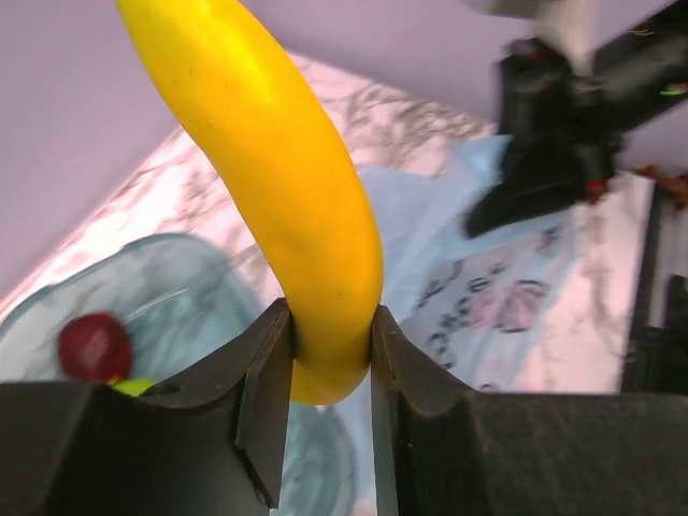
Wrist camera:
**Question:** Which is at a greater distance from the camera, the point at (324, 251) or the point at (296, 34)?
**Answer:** point at (296, 34)

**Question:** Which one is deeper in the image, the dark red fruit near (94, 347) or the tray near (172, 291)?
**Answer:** tray

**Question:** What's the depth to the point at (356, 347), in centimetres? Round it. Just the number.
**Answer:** 13

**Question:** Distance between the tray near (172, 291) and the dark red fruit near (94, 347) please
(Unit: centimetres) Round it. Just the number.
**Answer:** 12

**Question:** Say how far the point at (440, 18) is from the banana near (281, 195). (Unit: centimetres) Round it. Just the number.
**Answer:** 67

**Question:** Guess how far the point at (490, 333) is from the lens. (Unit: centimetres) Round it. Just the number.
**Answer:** 34

